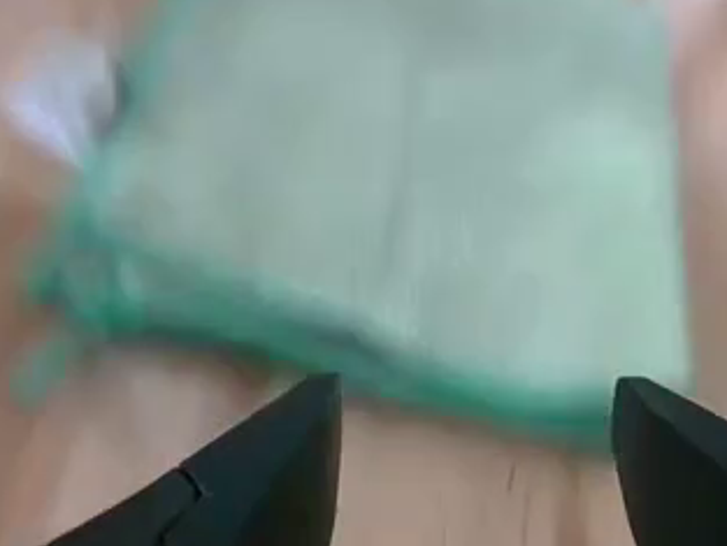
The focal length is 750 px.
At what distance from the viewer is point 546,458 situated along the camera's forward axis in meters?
0.221

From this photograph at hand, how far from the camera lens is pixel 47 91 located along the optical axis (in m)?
0.223

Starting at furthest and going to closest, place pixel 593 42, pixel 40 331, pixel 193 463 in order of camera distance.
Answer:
pixel 593 42 > pixel 40 331 > pixel 193 463

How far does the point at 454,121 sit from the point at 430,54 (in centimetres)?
3.0

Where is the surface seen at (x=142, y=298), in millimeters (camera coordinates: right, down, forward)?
(-58, 7, 205)

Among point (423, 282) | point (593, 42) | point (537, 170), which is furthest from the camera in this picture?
point (593, 42)

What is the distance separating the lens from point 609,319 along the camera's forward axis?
0.251 m

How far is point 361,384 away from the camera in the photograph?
21.3 centimetres

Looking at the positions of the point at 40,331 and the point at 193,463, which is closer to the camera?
the point at 193,463

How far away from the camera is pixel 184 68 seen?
0.241 m

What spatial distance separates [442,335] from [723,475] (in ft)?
0.516

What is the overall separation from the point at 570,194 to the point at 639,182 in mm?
36

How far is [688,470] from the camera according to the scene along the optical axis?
0.078 m

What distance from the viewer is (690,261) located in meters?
0.276

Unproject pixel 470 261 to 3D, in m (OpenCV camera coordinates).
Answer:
(0.035, -0.004, 0.244)

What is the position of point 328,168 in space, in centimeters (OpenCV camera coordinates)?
(-1.1, -3.3, 24.2)

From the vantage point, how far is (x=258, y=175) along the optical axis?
0.763 feet

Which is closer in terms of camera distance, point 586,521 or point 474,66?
point 586,521

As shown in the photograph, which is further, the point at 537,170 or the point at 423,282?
the point at 537,170

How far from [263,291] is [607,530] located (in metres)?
0.124

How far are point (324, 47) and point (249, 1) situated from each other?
2.9 centimetres

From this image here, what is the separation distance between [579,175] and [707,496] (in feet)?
0.702

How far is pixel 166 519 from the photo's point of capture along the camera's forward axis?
0.212 feet
